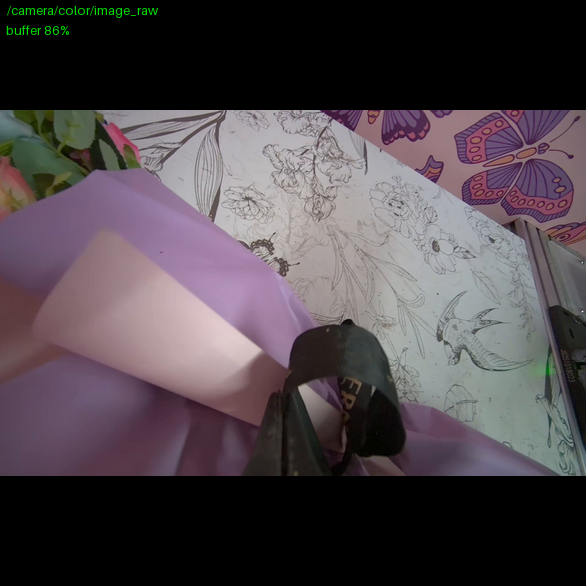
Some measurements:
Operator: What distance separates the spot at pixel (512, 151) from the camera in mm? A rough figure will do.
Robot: 374
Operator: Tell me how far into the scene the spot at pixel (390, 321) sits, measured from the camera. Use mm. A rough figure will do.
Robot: 238
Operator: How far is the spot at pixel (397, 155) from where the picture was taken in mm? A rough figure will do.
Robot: 454
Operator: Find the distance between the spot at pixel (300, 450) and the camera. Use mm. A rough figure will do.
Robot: 62
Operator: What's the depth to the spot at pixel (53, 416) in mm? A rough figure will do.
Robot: 89
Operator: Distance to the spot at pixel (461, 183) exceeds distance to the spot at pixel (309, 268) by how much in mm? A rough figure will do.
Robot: 201
